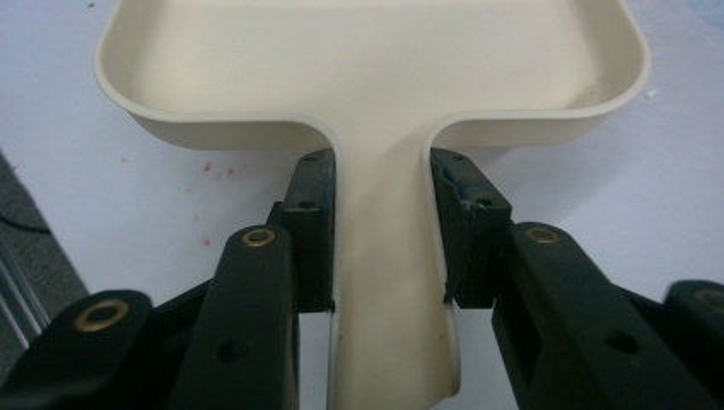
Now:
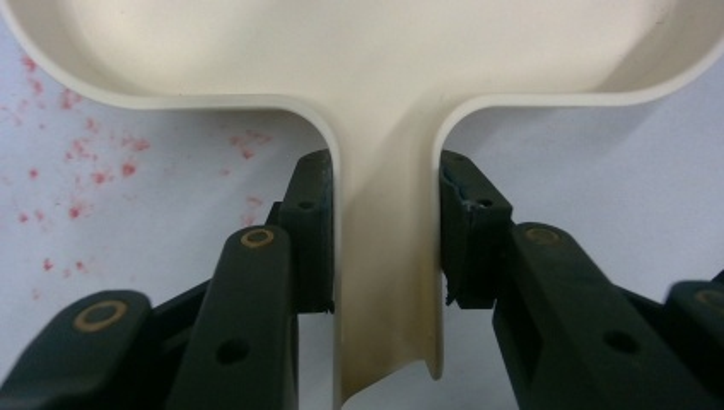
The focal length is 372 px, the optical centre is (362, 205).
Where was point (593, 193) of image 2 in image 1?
[653, 197]
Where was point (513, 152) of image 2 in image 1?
[586, 151]
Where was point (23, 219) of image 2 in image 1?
hidden
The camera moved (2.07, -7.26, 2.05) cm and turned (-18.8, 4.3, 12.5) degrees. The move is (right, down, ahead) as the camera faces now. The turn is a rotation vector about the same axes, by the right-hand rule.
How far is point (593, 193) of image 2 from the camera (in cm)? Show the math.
In image 1: (653, 197)
Lens distortion: small
Without the rotation = (653, 197) rotated by (18.8, -4.3, -12.5) degrees = (612, 10)
Shift in y = 10 - 193 = -183 px
Pixels from centre = 10 - 205 = -195 px
Depth = (focal length * move down - pixels from centre * move ahead) / shift = (372 * (-7.26) - (-195) * 2.05) / (-183) = (-2700.72 - (-399.75)) / (-183) = -2300.97 / (-183) = 12.6 cm
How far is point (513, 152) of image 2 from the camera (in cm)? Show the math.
In image 1: (586, 151)
Lens distortion: small
Without the rotation = (586, 151) rotated by (18.8, -4.3, -12.5) degrees = (544, -30)
Shift in y = -30 - 152 = -182 px
Pixels from centre = -30 - 205 = -235 px
Depth = (focal length * move down - pixels from centre * move ahead) / shift = (372 * (-7.26) - (-235) * 2.05) / (-182) = (-2700.72 - (-481.75)) / (-182) = -2218.97 / (-182) = 12.2 cm
